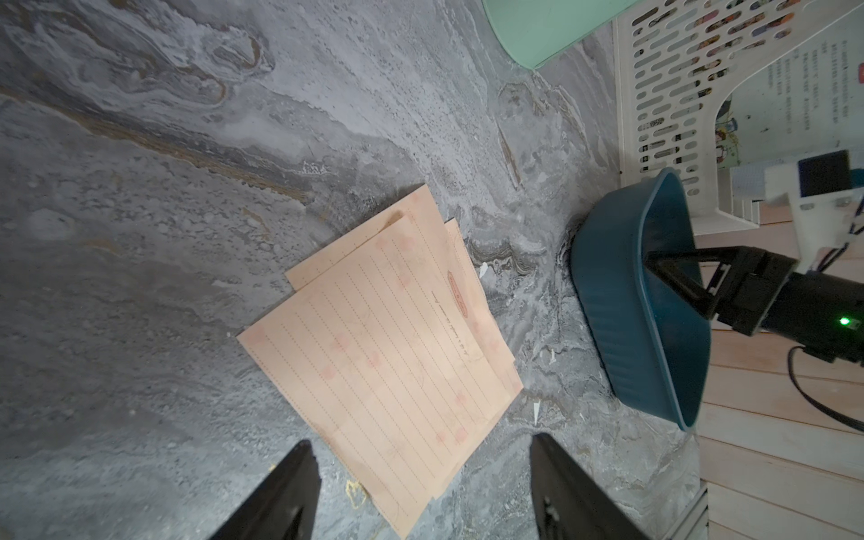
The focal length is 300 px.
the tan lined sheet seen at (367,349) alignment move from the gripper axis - 3 cm left, 2 cm down.
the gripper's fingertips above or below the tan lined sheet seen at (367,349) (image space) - Below.
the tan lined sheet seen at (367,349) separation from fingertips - 8 cm.
